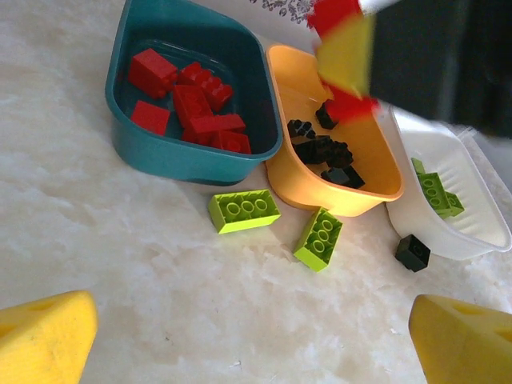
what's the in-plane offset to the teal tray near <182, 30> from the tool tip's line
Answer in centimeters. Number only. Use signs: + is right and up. -9.2, 8.6
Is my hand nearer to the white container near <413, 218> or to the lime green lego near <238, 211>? lime green lego
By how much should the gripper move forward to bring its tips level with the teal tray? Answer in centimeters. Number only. 38.6
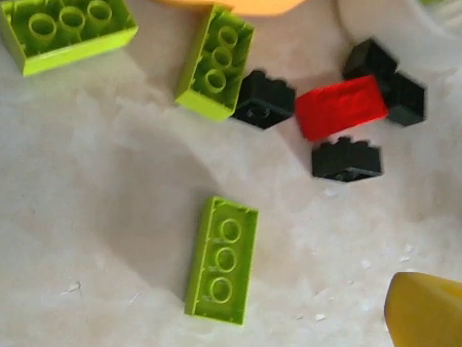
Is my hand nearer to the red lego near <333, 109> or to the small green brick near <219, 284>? small green brick
